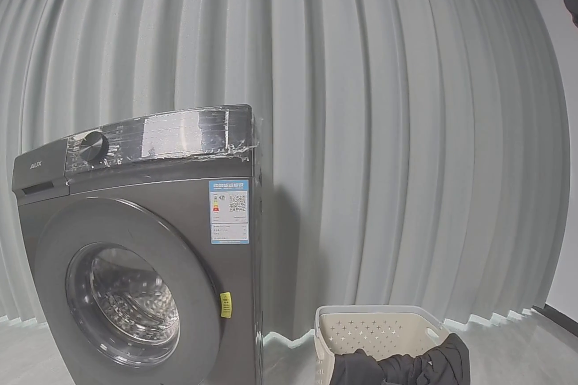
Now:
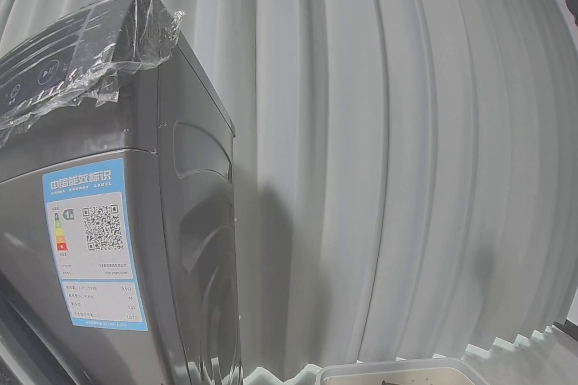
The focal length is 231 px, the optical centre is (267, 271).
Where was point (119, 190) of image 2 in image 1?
[246, 191]
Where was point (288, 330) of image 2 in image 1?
[296, 295]
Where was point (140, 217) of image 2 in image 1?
[252, 200]
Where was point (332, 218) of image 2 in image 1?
[328, 211]
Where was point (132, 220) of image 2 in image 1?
[249, 201]
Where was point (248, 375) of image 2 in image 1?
[265, 336]
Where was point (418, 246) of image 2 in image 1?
[394, 232]
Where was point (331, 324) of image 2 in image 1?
[329, 293]
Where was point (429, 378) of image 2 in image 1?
[398, 321]
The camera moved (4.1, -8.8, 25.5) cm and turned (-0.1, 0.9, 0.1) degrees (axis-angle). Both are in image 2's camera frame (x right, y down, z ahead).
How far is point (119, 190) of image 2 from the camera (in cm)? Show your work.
In image 1: (246, 191)
Lens distortion: too large to triangulate
Depth: about 11.0 cm
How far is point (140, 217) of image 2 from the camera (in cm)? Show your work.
In image 1: (252, 200)
Lens distortion: too large to triangulate
Depth: about 12.0 cm
